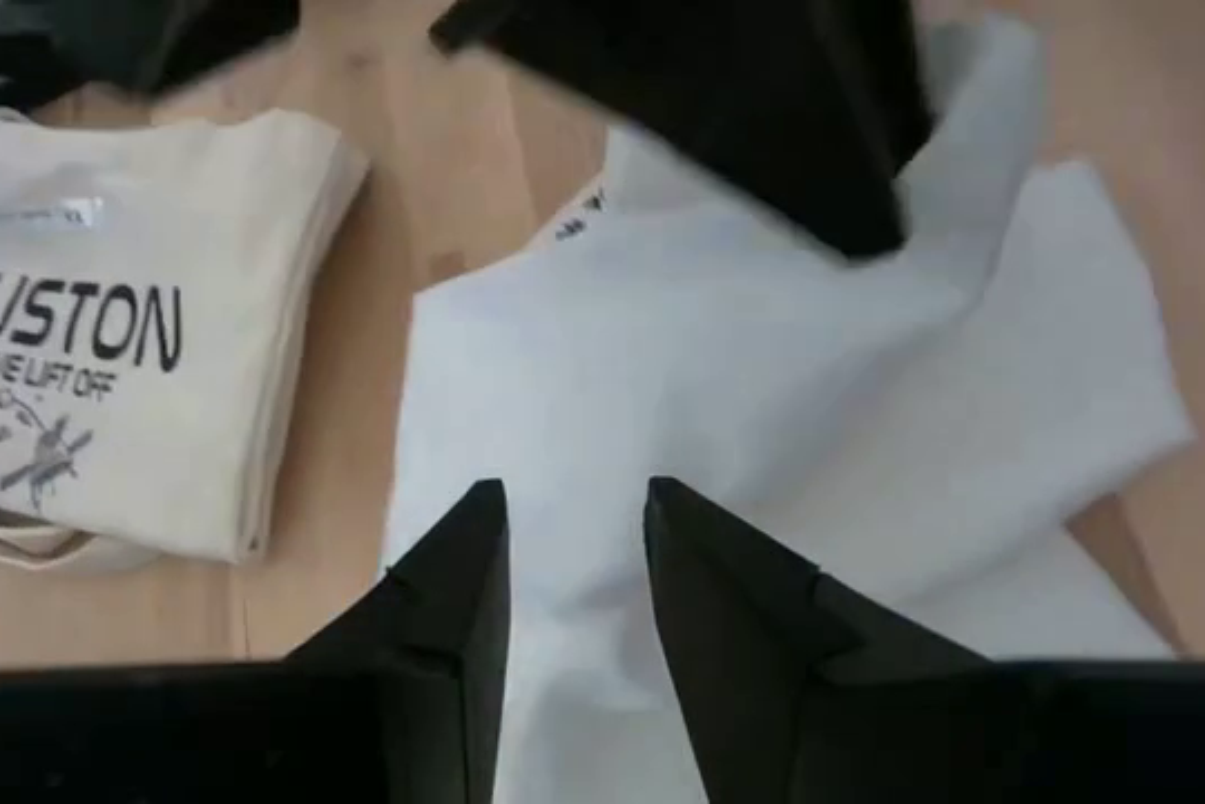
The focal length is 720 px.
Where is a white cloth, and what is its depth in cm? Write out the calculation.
Position in the image: (56, 347)
Edge pixels: (18, 512), (120, 132)
Apparent span = sqrt((120 - 18)^2 + (512 - 132)^2) = 393 px
Actual span ≈ 15.6 cm
Distance = focal length * actual span / apparent span = 720 * 15.6 / 393 = 28.6 cm
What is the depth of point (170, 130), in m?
0.28
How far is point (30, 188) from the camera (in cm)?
31.1
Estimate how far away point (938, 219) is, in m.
0.14
